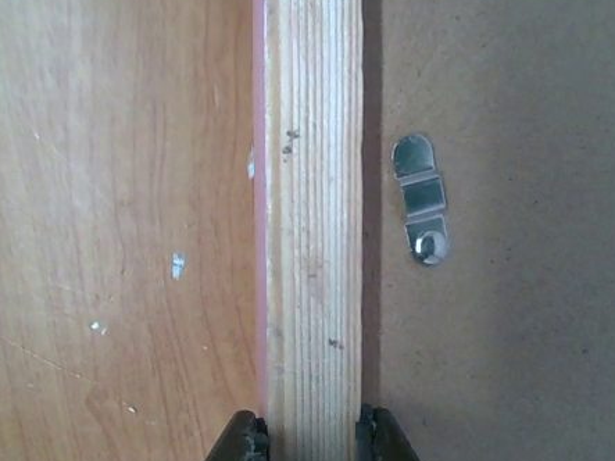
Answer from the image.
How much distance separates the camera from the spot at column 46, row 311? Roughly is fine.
The depth is 169 mm.

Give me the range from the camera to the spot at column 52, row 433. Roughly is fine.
It's roughly 174 mm from the lens.

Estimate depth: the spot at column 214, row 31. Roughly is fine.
Approximately 160 mm.

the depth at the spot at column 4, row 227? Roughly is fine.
164 mm.

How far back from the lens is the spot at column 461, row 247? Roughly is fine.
Looks like 165 mm.

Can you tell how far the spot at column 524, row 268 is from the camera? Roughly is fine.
That's 167 mm.

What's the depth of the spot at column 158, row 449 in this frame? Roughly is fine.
177 mm.

